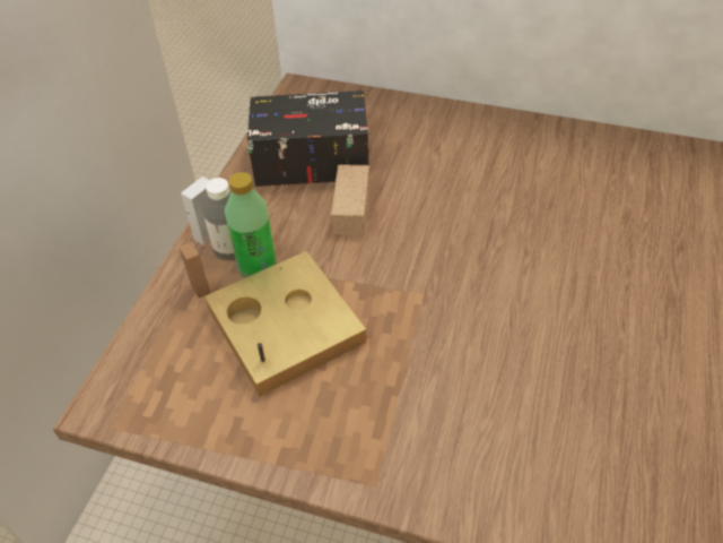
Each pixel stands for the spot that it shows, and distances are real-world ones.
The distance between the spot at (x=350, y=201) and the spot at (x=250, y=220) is 19.2 centimeters.
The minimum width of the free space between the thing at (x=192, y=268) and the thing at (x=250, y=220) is 5.1 centimeters.
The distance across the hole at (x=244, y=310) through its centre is 4.8 centimeters.
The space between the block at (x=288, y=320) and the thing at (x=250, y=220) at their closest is 0.8 centimeters.
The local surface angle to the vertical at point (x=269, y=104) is 90 deg.
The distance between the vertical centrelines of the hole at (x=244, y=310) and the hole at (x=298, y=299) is 7.5 centimeters.
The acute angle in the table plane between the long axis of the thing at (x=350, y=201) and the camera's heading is 6 deg.
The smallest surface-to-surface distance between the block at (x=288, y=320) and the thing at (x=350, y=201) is 7.0 centimeters.
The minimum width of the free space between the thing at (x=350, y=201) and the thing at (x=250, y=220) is 9.8 centimeters.
